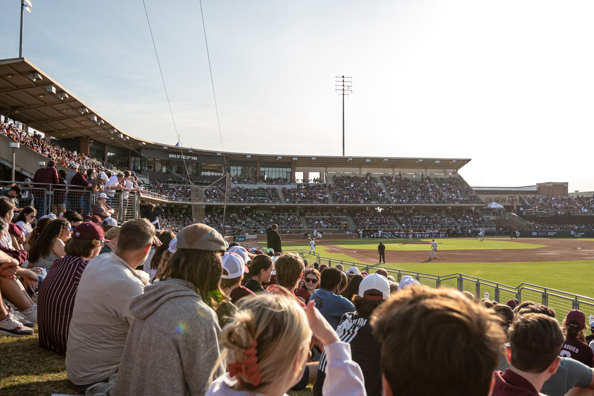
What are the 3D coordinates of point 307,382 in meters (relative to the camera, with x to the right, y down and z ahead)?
(0.12, 1.87, 4.87)

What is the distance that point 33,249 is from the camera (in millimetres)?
7695

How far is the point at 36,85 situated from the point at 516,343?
89.5ft

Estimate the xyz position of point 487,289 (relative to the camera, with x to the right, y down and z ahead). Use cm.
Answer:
(677, 324, 1629)

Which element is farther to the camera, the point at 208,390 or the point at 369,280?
the point at 369,280

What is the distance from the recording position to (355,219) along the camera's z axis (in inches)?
2661

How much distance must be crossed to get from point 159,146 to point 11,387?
55.8 meters

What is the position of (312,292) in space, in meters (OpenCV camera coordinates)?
(0.24, 1.38, 6.97)

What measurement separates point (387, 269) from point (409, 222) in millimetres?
44383

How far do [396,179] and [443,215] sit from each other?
925 cm

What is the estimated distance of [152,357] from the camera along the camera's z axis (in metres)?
2.99

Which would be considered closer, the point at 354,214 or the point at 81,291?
the point at 81,291

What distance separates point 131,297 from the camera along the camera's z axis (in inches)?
160

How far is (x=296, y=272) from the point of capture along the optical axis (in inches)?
222

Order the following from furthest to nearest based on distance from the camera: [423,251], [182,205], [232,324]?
[182,205] > [423,251] > [232,324]

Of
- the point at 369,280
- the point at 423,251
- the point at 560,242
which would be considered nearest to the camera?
the point at 369,280

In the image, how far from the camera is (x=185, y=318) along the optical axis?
2.95m

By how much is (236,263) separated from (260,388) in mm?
2946

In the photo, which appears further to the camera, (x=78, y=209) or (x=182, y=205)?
(x=182, y=205)

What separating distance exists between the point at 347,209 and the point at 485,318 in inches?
2687

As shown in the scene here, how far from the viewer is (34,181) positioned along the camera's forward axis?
17.2m

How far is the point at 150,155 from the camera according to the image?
192 ft

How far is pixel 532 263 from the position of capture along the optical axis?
29.3 m
